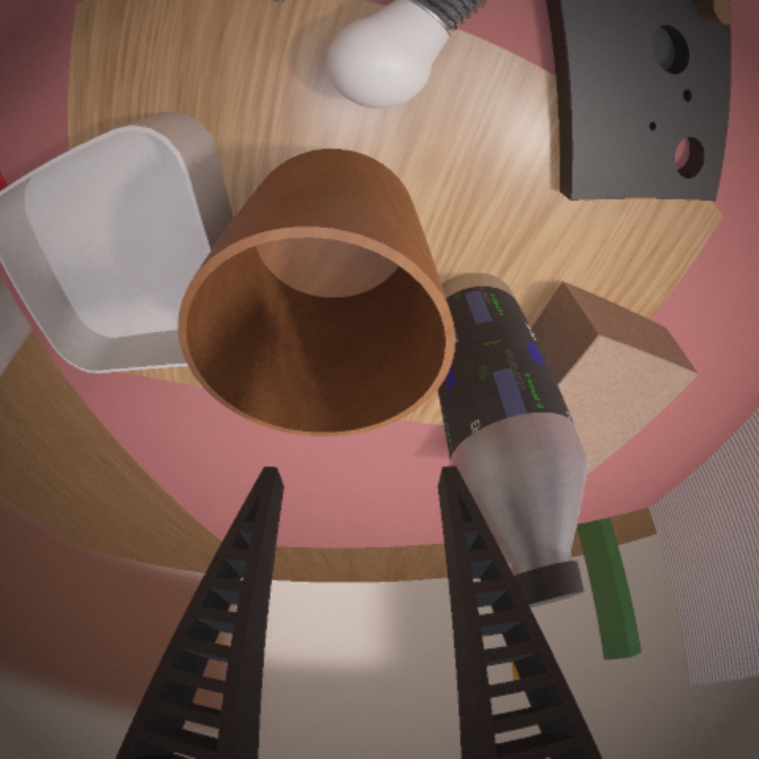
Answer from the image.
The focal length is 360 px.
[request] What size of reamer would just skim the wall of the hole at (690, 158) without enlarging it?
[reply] 27 mm.
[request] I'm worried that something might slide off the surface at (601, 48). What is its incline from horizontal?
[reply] 0 deg.
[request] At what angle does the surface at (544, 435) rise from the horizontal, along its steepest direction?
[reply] 90 deg.
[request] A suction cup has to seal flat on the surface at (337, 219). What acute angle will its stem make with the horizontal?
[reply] 0 deg.
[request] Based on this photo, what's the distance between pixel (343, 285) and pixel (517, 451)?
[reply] 136 mm.
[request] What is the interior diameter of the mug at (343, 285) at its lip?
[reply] 87 mm.
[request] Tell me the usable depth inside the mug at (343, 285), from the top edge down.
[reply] 96 mm.
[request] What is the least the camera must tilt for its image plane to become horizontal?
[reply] 48 deg.
